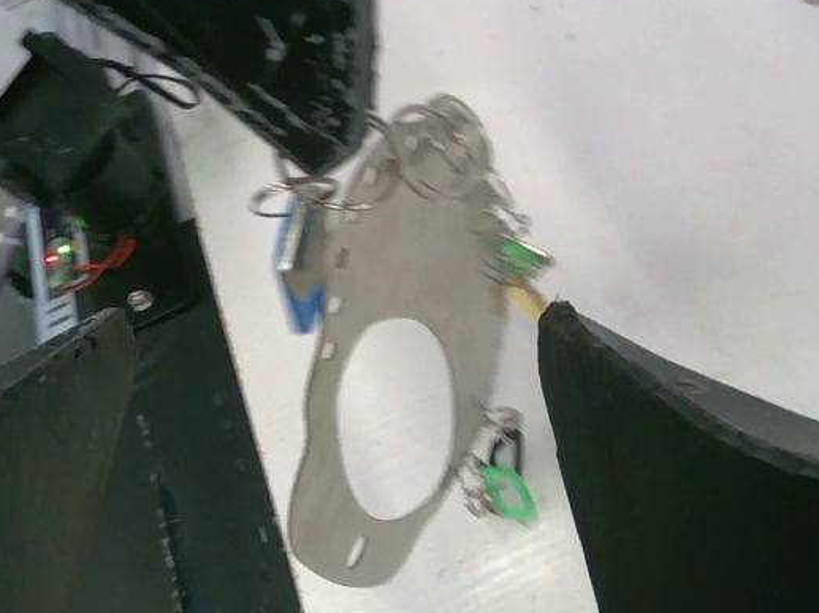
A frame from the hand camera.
In this image, the green tag located at (x=504, y=482) sits on the gripper's right.
Measured along the approach axis, the fingertips are short of the green tag located at (x=504, y=482) by 37 millimetres.
